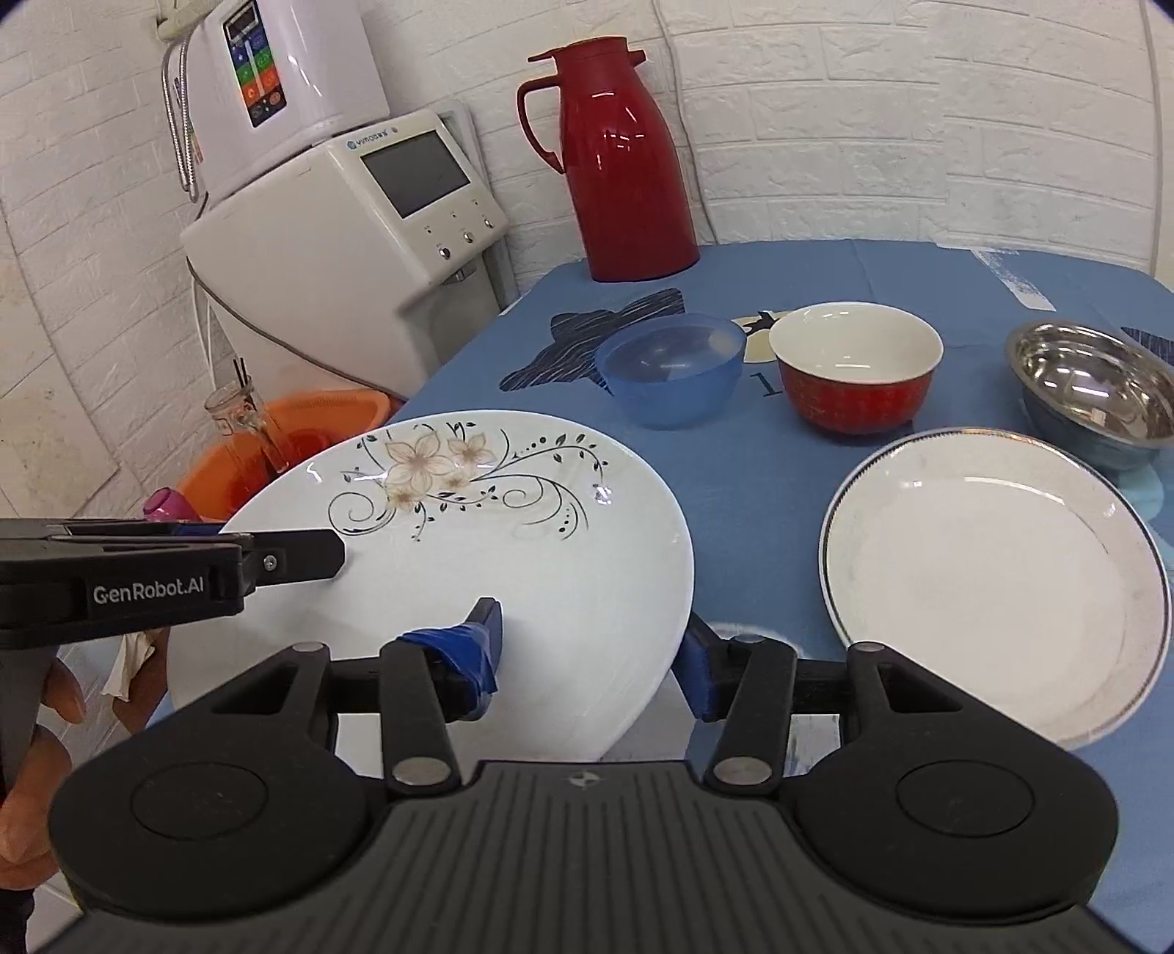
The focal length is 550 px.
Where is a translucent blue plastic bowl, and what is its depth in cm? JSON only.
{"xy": [679, 352], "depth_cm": 39.4}
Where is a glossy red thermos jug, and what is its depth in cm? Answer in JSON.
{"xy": [621, 166], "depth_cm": 54.3}
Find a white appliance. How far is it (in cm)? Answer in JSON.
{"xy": [328, 253], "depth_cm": 58.2}
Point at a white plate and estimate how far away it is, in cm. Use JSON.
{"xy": [984, 555], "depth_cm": 20.6}
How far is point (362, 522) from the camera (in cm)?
19.2
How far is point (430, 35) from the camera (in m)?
0.566
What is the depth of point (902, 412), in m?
0.270
